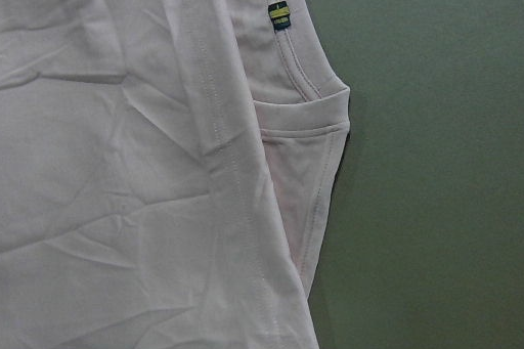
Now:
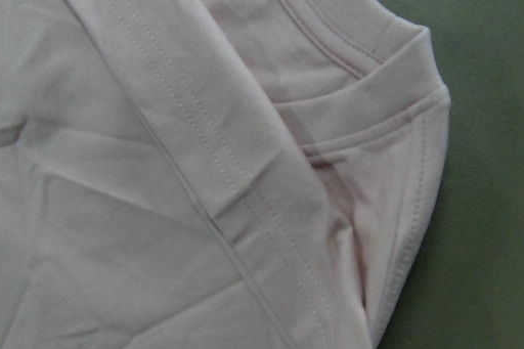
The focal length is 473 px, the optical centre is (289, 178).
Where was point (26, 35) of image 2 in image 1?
[140, 27]
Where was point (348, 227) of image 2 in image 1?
[271, 182]
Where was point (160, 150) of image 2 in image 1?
[188, 110]
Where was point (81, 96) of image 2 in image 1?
[158, 68]
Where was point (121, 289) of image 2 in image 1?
[147, 178]
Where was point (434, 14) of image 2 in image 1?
[357, 76]
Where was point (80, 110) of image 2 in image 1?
[155, 75]
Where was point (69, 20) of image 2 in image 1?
[164, 25]
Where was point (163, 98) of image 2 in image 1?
[198, 82]
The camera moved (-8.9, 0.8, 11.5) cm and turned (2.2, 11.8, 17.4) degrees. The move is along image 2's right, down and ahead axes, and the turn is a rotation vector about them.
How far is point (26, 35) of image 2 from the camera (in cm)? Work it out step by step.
In image 1: (140, 27)
Lens distortion: small
Corrected for the turn = (140, 27) rotated by (-2.2, -11.8, -17.4) degrees = (-14, 104)
Parallax in y = 104 - 35 = 69 px
Pixels from centre = 104 - 178 = -74 px
Depth = (focal length * move down - pixels from centre * move ahead) / parallax = (473 * 0.8 - (-74) * 11.5) / 69 = (378.4 - (-851)) / 69 = 1229.4 / 69 = 17.8 cm
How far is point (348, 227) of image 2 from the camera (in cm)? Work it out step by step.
In image 1: (271, 182)
Lens distortion: small
Corrected for the turn = (271, 182) rotated by (-2.2, -11.8, -17.4) degrees = (178, 221)
Parallax in x = 178 - 348 = -170 px
Pixels from centre = 178 - 289 = -111 px
Depth = (focal length * move right - pixels from centre * move ahead) / parallax = (473 * (-8.9) - (-111) * 11.5) / (-170) = (-4209.7 - (-1276.5)) / (-170) = -2933.2 / (-170) = 17.3 cm
